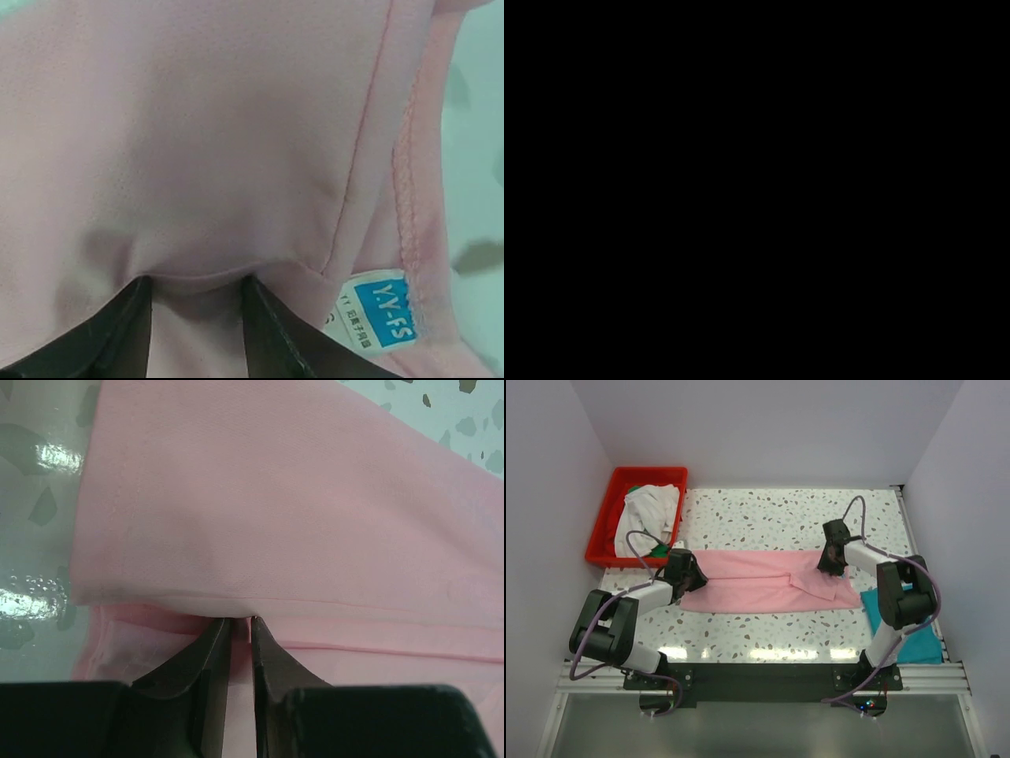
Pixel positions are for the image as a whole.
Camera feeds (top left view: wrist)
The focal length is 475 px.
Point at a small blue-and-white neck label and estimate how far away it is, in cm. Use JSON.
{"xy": [379, 311], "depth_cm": 15.4}
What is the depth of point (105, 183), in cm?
14.1
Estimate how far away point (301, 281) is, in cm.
15.1
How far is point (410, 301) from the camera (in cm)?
15.2
